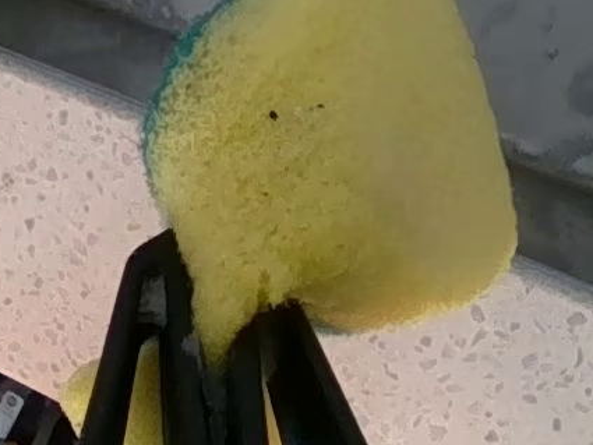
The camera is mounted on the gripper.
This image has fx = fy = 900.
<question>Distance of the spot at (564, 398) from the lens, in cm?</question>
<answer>It's 26.6 centimeters away.</answer>
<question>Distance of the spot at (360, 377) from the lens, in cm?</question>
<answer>It's 27.6 centimeters away.</answer>
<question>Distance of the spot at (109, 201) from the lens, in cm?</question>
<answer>It's 28.3 centimeters away.</answer>
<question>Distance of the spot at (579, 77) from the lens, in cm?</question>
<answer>It's 46.5 centimeters away.</answer>
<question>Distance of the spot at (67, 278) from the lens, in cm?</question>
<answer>It's 28.8 centimeters away.</answer>
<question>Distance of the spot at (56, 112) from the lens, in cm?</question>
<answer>It's 28.2 centimeters away.</answer>
